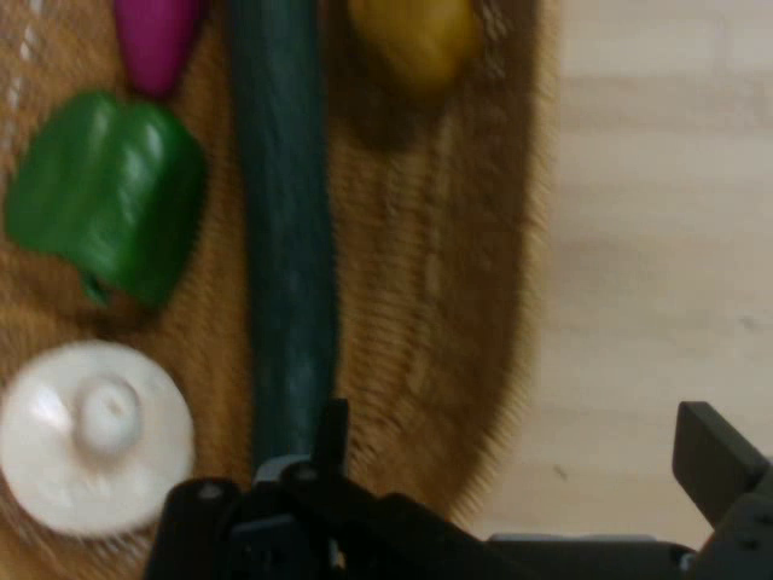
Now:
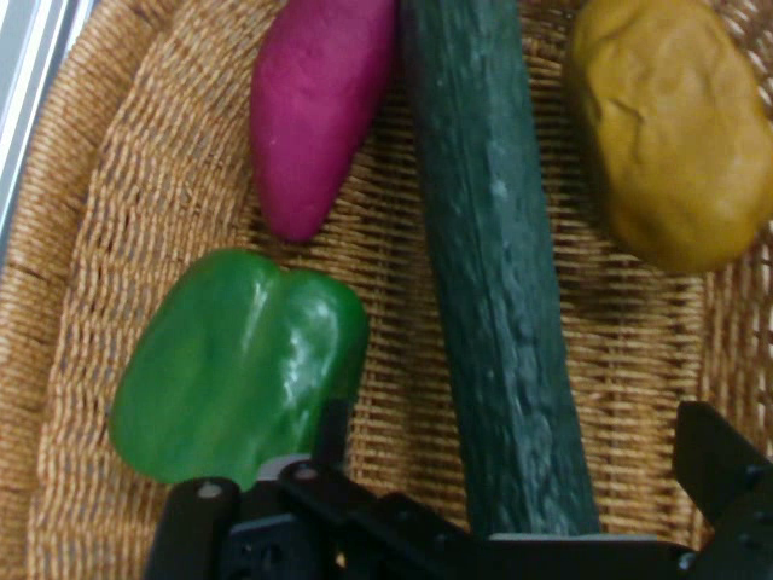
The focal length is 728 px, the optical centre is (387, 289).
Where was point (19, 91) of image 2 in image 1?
out of view
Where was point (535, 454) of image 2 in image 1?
[283, 216]
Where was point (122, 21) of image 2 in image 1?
out of view
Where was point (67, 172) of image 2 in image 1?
out of view
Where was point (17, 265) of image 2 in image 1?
out of view
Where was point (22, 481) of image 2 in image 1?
out of view
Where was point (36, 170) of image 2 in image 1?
out of view
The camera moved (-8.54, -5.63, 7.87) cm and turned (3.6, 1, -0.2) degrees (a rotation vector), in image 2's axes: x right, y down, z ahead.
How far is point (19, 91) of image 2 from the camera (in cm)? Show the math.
Match in image 1: out of view, so can't triangulate
Depth by eye ≈ 32.8 cm
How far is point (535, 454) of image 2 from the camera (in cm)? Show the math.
Match in image 1: (283, 216)
Lens distortion: small
Corrected for the turn = (283, 216) rotated by (-3.6, -1, 0.2) degrees = (271, 261)
Shift in x = 271 − 535 = -264 px
Pixels from centre = 271 − 387 = -116 px
Depth = (focal length × move right − pixels from centre × move ahead) ÷ shift = (728 × (-8.54) − (-116) × 7.87) ÷ (-264) = (-6217.12 − (-912.92)) ÷ (-264) = -5304.2 ÷ (-264) = 20.1 cm
